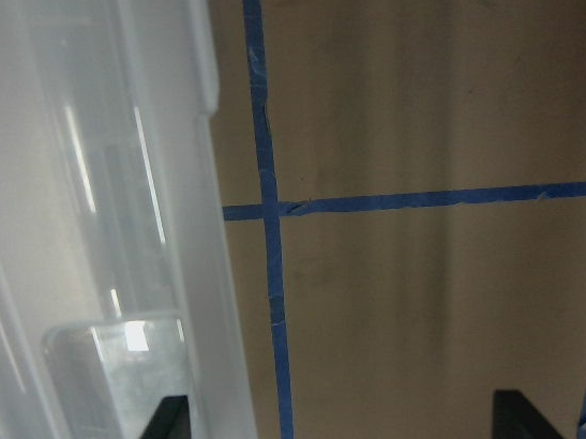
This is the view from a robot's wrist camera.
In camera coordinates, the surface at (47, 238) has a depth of 0.307 metres.
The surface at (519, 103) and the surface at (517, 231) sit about 0.085 metres from each other.
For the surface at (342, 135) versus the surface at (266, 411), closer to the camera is the surface at (342, 135).
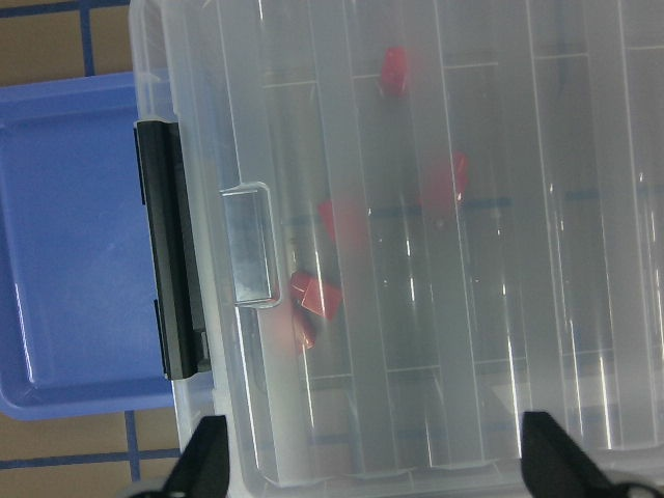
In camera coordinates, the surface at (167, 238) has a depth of 0.328 metres.
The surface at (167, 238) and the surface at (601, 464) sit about 0.300 metres from each other.
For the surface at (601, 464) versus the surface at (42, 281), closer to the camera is the surface at (601, 464).
